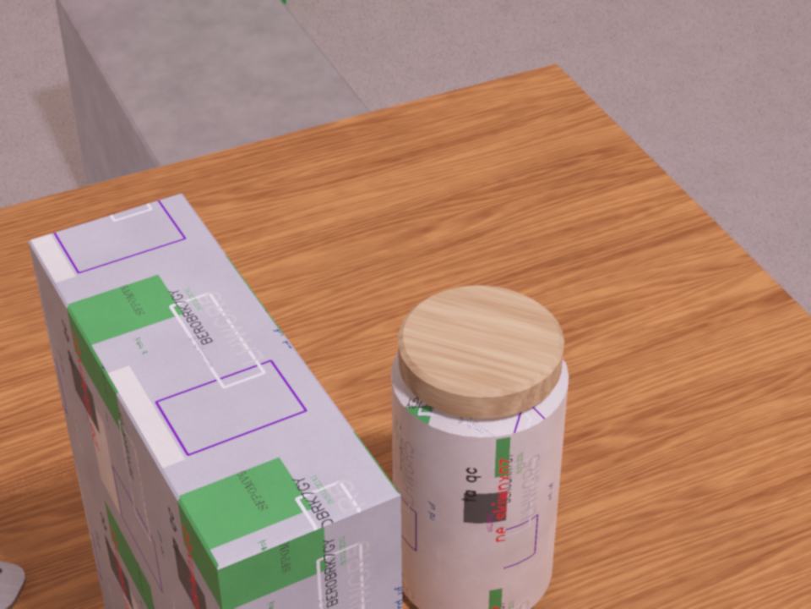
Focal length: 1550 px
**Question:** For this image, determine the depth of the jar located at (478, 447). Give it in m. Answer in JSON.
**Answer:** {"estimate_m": 0.583}

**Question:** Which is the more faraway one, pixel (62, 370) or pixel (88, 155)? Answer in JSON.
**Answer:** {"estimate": "pixel (88, 155)"}

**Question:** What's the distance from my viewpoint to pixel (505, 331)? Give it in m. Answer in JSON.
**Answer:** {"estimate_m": 0.595}

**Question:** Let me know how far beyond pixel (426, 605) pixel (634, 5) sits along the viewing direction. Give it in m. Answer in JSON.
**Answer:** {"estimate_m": 2.217}

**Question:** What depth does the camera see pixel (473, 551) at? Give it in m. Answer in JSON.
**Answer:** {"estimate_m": 0.622}

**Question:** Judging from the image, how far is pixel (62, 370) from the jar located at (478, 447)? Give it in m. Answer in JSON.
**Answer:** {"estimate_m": 0.157}

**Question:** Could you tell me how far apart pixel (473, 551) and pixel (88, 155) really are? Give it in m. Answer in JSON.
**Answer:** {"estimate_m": 1.748}

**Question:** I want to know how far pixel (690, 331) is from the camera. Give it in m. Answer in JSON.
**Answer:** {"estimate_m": 0.804}

